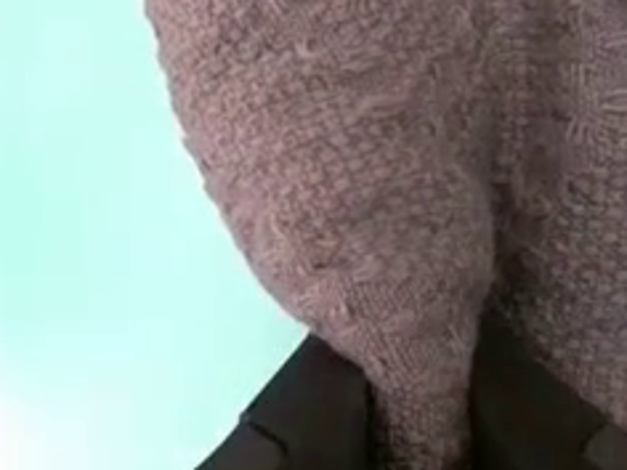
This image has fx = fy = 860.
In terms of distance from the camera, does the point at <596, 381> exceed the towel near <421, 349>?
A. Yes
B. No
A
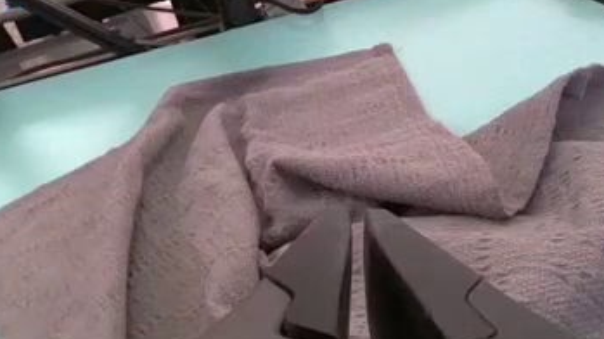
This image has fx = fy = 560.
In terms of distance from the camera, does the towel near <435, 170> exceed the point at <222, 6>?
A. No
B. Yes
A
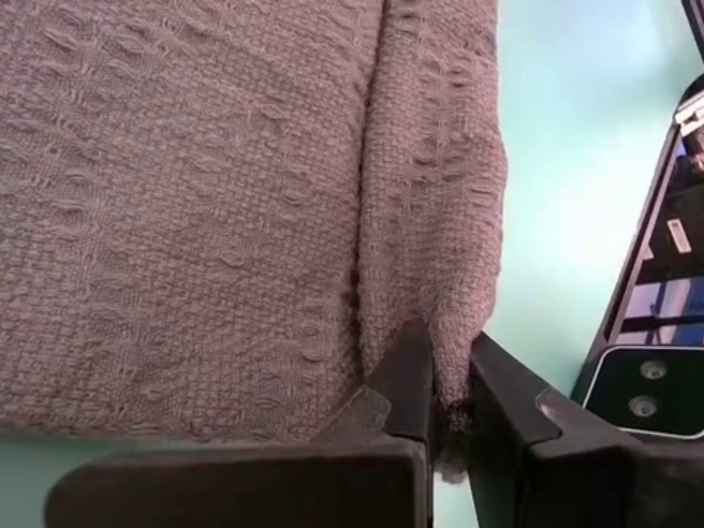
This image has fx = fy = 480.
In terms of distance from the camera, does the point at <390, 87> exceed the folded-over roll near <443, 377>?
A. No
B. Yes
B
